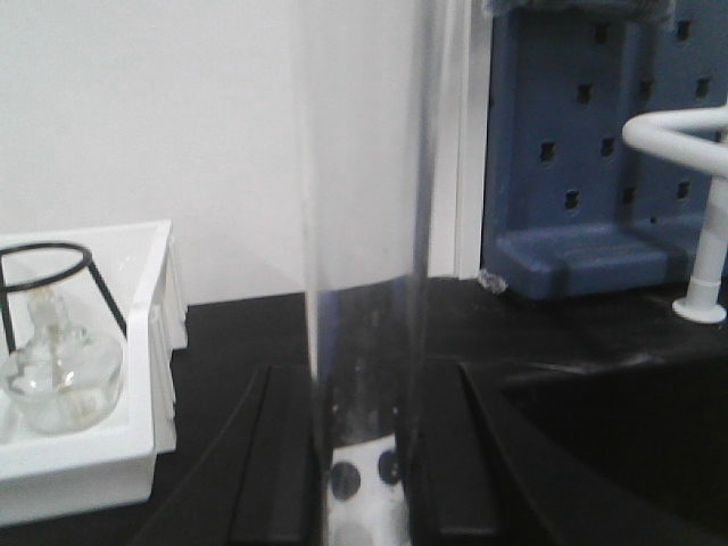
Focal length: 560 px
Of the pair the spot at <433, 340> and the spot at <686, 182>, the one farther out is the spot at <686, 182>.
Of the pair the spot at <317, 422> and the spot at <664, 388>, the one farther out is the spot at <664, 388>.
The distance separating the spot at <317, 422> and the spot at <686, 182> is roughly 63 cm.
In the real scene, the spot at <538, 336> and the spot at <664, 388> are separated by 10 cm, point to point.
